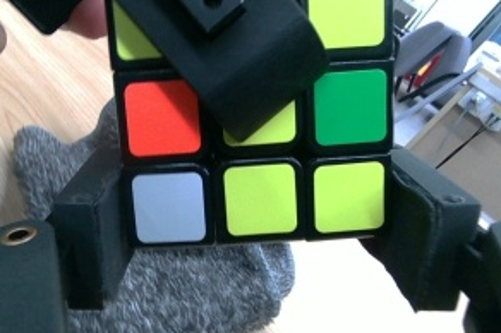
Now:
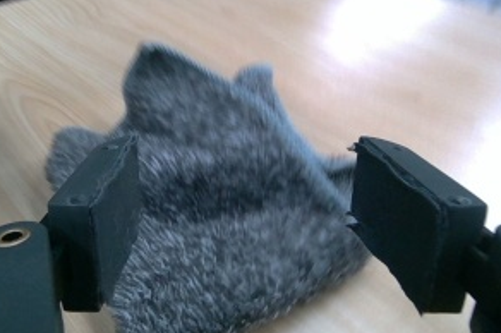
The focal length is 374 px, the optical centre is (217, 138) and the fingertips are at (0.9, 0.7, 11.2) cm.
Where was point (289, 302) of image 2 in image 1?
out of view
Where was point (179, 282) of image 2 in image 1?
[122, 303]
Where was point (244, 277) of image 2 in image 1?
[179, 311]
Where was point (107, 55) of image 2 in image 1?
[79, 69]
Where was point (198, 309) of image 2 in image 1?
[137, 331]
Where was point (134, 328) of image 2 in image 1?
out of view
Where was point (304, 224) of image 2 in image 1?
[232, 277]
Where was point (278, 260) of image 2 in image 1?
[209, 302]
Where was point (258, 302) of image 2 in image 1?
out of view
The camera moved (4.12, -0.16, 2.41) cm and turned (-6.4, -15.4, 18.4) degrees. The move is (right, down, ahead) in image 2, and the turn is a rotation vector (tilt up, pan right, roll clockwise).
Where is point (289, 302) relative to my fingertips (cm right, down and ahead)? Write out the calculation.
In image 1: out of view, so can't triangulate
Depth ≈ 15.0 cm
Right of the camera = (x - centre x) · depth / focal length = (289 - 217) · 15.0 / 374 = 2.9 cm
Down from the camera = (y - centre y) · depth / focal length = (302 - 138) · 15.0 / 374 = 6.6 cm
Offset = (right, down, depth) - fingertips = (2.9, 6.6, 15.0) - (0.9, 0.7, 11.2) = (2.0, 5.9, 3.8) cm
Is that point where the fingertips would close? no
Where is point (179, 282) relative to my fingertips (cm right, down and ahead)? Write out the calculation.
In image 1: (122, 303)
Lens distortion: small
Without the rotation = (122, 303) rotated by (6.4, 15.4, -18.4) degrees = (272, 258)
Disparity in x = 272 - 179 = 93 px
Pixels from centre = 272 - 217 = 55 px
Depth = (focal length · move right - pixels from centre · move ahead) / disparity = (374 · 4.12 - 55 · 2.41) / 93 = (1540.88 - 132.55) / 93 = 1408.33 / 93 = 15.1 cm
Right of the camera = (x - centre x) · depth / focal length = (179 - 217) · 15.1 / 374 = -1.5 cm
Down from the camera = (y - centre y) · depth / focal length = (282 - 138) · 15.1 / 374 = 5.8 cm
Offset = (right, down, depth) - fingertips = (-1.5, 5.8, 15.1) - (0.9, 0.7, 11.2) = (-2.4, 5.1, 3.9) cm
Is that point where the fingertips would close? no
